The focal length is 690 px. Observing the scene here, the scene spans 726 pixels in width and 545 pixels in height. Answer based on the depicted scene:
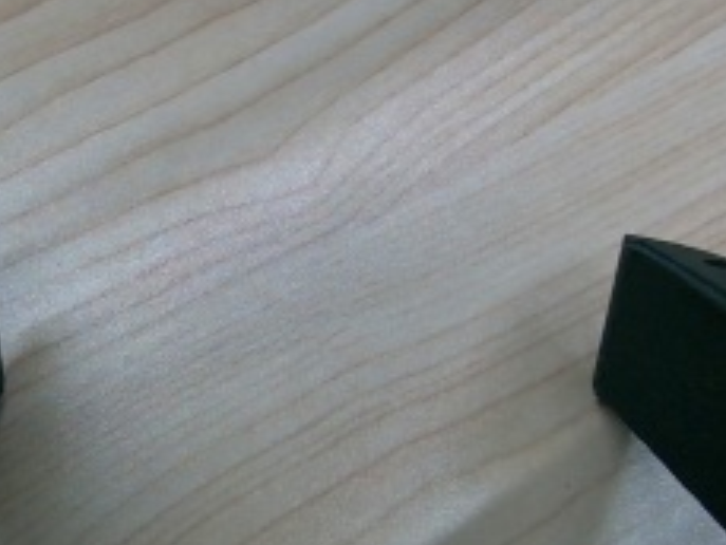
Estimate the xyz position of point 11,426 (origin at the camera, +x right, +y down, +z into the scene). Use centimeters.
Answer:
(-6.4, 2.8, 11.6)

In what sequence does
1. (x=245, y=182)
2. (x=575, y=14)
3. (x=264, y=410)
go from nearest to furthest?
1. (x=264, y=410)
2. (x=245, y=182)
3. (x=575, y=14)

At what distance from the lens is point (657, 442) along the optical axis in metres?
0.10

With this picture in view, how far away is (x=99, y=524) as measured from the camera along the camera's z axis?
0.11 meters

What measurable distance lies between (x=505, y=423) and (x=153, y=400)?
0.214ft

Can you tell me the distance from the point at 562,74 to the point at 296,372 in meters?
0.10

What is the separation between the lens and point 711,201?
16.5cm

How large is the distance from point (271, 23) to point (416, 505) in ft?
0.38

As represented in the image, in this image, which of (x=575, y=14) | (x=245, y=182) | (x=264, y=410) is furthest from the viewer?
(x=575, y=14)

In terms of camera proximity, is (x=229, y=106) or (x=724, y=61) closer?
(x=229, y=106)

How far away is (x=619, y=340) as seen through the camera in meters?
0.11

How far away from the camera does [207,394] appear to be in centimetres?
12.6

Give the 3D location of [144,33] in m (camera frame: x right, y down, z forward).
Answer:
(-0.053, -0.058, 0.160)

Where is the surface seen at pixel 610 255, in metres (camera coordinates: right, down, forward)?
(0.050, -0.004, 0.154)

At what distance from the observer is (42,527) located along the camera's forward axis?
110 mm

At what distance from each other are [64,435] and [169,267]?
3.8 centimetres

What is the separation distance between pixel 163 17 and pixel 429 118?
2.72 inches

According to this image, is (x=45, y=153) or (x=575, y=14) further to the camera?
(x=575, y=14)

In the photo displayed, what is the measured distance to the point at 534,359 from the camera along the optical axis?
0.461 feet

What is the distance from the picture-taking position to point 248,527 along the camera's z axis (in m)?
0.12

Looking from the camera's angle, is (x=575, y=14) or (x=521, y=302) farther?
(x=575, y=14)

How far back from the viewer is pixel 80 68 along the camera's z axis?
0.499 ft

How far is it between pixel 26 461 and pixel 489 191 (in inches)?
4.28
